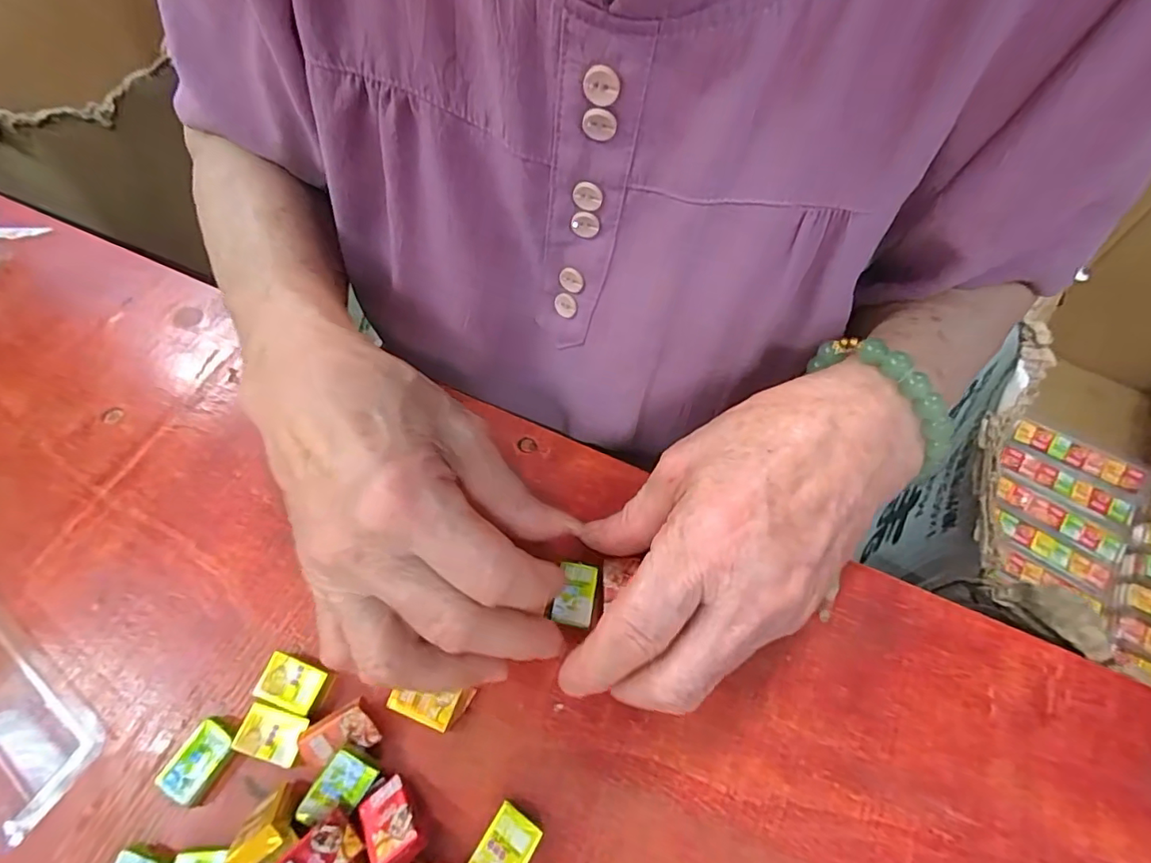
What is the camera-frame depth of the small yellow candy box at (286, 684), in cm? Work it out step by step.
Opposite edges: (262, 671), (320, 697)
Real size across the line of sight ≈ 2.5 cm
Size in pixels = √((320 − 262)² + (697 − 671)²) = 64 px
Focal length ≈ 520 px
Depth = focal length × real size / size in pixels = 520 × 2.5 / 64 = 20.3 cm
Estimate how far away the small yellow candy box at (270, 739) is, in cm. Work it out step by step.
Opposite edges: (236, 731), (297, 753)
Real size across the line of sight ≈ 2.5 cm
Size in pixels = √((297 − 236)² + (753 − 731)²) = 65 px
Depth = focal length × real size / size in pixels = 520 × 2.5 / 65 = 20.0 cm
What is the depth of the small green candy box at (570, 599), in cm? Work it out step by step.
Opposite edges: (582, 563), (568, 626)
Real size across the line of sight ≈ 2.7 cm
Size in pixels = √((582 − 568)² + (626 − 563)²) = 65 px
Depth = focal length × real size / size in pixels = 520 × 2.7 / 65 = 21.6 cm
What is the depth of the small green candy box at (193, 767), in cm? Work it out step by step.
Opposite edges: (226, 724), (169, 800)
Real size across the line of sight ≈ 3.6 cm
Size in pixels = √((226 − 169)² + (800 − 724)²) = 95 px
Depth = focal length × real size / size in pixels = 520 × 3.6 / 95 = 19.7 cm
